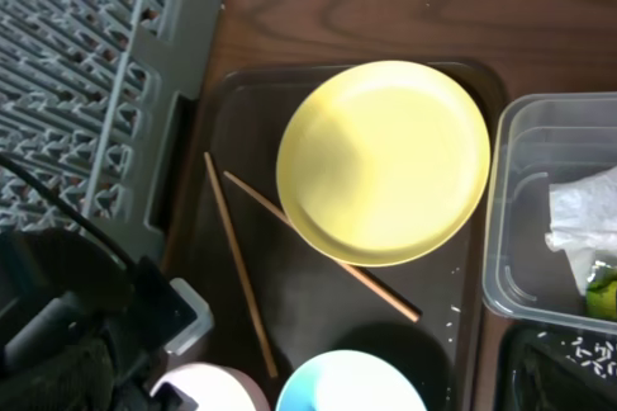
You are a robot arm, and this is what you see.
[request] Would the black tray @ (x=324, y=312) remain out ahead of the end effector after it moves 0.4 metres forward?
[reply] no
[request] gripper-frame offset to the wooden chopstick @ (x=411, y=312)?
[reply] 0.083 metres right, 0.134 metres down, 0.208 metres forward
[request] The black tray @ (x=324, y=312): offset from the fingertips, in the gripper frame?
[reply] 0.013 metres right, 0.151 metres down, 0.231 metres forward
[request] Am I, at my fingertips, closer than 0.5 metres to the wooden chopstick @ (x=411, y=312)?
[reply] yes
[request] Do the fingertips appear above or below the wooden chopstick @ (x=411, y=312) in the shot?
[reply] below
